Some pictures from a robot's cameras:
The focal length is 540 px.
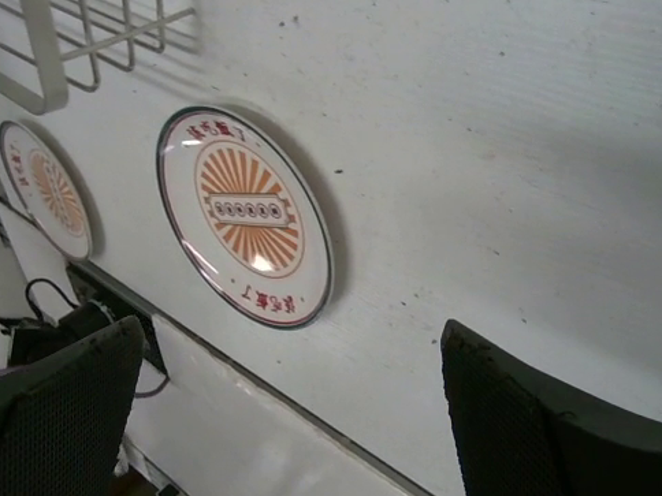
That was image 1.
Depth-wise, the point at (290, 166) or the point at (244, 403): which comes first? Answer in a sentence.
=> It's the point at (290, 166).
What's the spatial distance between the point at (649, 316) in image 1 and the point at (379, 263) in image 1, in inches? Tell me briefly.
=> Around 6.0 inches.
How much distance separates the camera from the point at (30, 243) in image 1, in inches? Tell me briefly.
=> 31.1 inches from the camera.
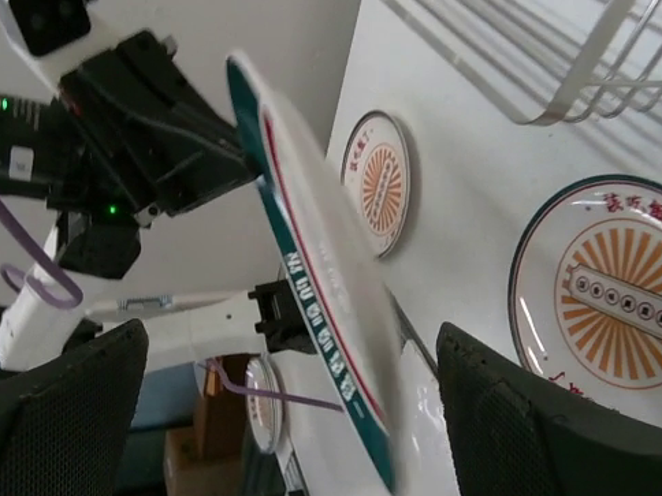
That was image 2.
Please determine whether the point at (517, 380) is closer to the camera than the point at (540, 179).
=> Yep
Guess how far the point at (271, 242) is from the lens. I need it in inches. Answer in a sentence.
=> I'd estimate 40.5 inches.
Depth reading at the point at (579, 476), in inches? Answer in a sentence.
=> The point at (579, 476) sits about 2.7 inches away.
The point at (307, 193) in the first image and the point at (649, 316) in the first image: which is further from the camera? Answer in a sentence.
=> The point at (307, 193) in the first image is deeper.
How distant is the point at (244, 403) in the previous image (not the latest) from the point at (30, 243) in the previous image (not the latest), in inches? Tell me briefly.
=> approx 17.9 inches
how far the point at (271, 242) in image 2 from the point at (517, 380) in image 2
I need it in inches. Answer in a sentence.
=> The distance is about 37.0 inches.
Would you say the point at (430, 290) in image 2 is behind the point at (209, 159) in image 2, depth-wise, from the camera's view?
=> Yep
